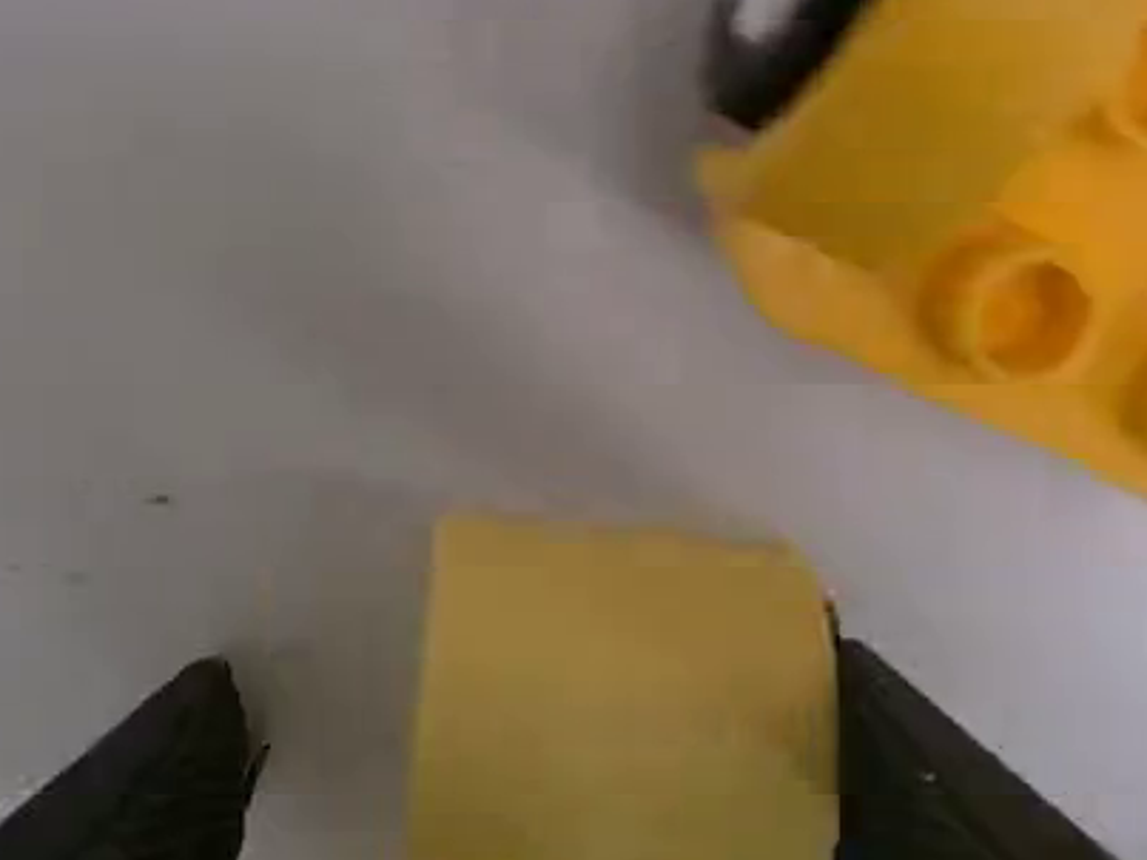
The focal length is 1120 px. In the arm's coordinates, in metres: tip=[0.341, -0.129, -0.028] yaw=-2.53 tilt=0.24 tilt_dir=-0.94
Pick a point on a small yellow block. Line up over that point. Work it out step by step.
Small yellow block: at (619, 724)
Where the gripper would land: (528, 707)
Offset right in the picture: about 0.006 m
Offset up in the picture: about 0.008 m
Picture right, in the arm's axes = (cos(yaw), sin(yaw)) = (cos(-2.53), sin(-2.53)) = (-0.819, -0.574)
Picture up, in the arm's axes = (-sin(yaw), cos(yaw)) = (0.574, -0.819)
Move = offset right * picture right + offset up * picture up = 0.006 * (-0.819, -0.574) + 0.008 * (0.574, -0.819) = (0.000, -0.010) m
New position = tip + move = (0.341, -0.129) + (0.000, -0.010) = (0.341, -0.139) m
Distance to move = sqrt(0.000^2 + (-0.010)^2) = 0.010 m
Lined up before the move (within 0.02 m)? 0.010 < 0.02, so yes
